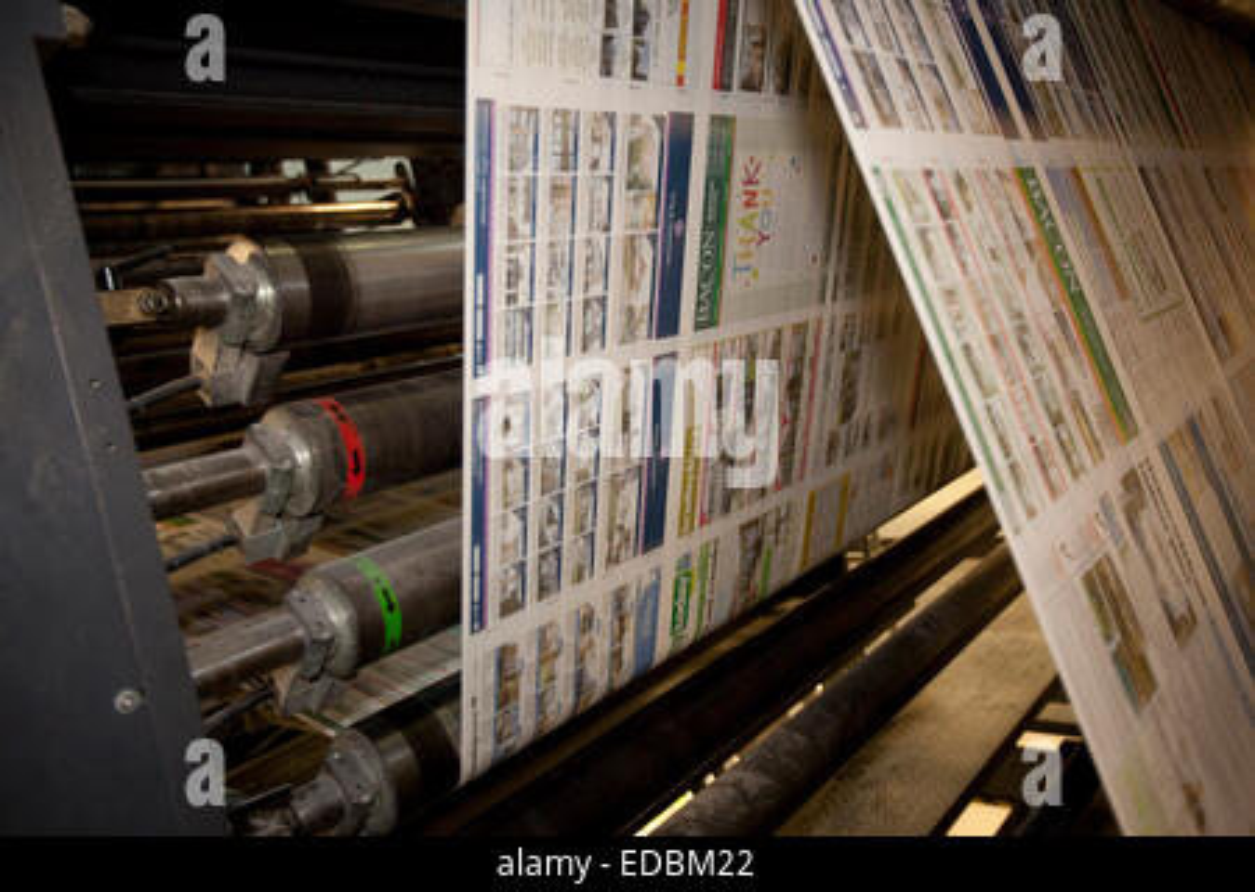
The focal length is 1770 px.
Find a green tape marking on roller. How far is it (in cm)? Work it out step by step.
Pixel: (383, 600)
Edge pixels: (369, 558), (397, 648)
Size in pixels = sqrt((397 - 369)^2 + (648 - 558)^2) = 94 px
True size ≈ 10.8 cm
Depth = focal length * true size / size in pixels = 1770 * 10.8 / 94 = 203.4 cm
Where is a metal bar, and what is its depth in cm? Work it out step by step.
Pixel: (698, 701)
Edge pixels: (419, 829), (994, 522)
Size in pixels = sqrt((994 - 419)^2 + (829 - 522)^2) = 652 px
True size ≈ 88.1 cm
Depth = focal length * true size / size in pixels = 1770 * 88.1 / 652 = 239.2 cm
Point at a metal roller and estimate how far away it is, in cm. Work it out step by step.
Pixel: (319, 461)
Edge pixels: (154, 517), (461, 408)
Size in pixels = sqrt((461 - 154)^2 + (517 - 408)^2) = 326 px
True size ≈ 38.3 cm
Depth = focal length * true size / size in pixels = 1770 * 38.3 / 326 = 207.9 cm
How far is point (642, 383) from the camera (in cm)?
207.1
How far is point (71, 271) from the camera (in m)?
1.664
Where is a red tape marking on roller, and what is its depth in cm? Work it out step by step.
Pixel: (347, 447)
Edge pixels: (333, 400), (355, 497)
Size in pixels = sqrt((355 - 333)^2 + (497 - 400)^2) = 99 px
True size ≈ 11.9 cm
Depth = focal length * true size / size in pixels = 1770 * 11.9 / 99 = 212.8 cm
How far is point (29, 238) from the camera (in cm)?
164.0
